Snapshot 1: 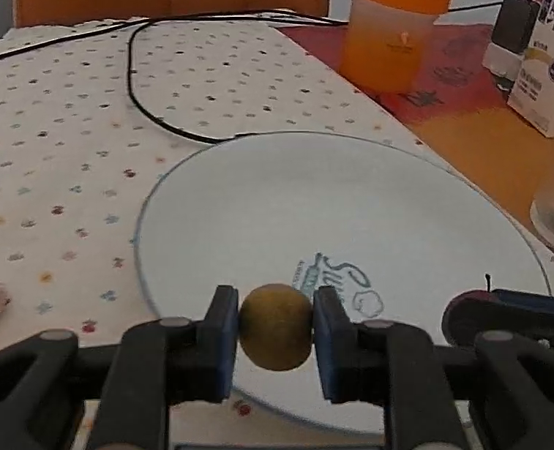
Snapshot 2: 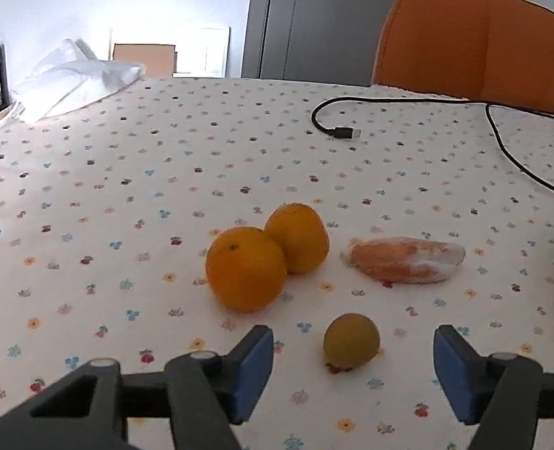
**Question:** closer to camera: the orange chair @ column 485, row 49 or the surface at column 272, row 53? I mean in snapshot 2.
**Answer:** It looks like the orange chair @ column 485, row 49 is nearer.

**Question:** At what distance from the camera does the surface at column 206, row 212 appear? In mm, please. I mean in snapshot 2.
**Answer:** It's about 303 mm away.

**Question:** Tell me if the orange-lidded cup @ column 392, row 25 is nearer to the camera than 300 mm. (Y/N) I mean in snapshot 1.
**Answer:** N

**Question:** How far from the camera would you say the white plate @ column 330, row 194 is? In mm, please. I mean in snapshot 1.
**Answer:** The white plate @ column 330, row 194 sits about 326 mm away.

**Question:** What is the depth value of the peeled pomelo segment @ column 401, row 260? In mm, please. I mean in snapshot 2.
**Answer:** The peeled pomelo segment @ column 401, row 260 sits about 254 mm away.

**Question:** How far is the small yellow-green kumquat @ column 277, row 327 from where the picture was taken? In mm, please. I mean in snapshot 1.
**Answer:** Roughly 135 mm from the viewpoint.

